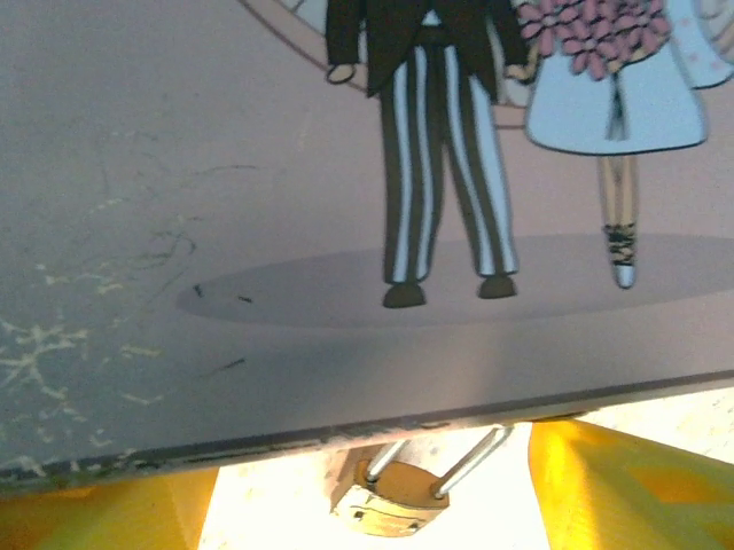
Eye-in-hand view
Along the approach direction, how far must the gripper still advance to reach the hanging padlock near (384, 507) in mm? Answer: To be level with the hanging padlock near (384, 507), the gripper must still advance 13 mm.
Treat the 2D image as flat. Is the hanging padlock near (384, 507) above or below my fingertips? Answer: In the 2D image, the hanging padlock near (384, 507) is below the fingertips.
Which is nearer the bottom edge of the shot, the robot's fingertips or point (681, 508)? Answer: Point (681, 508) is closer to the bottom edge than the robot's fingertips.
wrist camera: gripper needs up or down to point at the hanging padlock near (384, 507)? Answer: Going by the hand-eye camera, the hand must shift toward the hanging padlock near (384, 507) down.
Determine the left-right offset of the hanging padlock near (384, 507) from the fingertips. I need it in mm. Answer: The arm's lateral step to align the jaws with the hanging padlock near (384, 507) is 3 mm right.
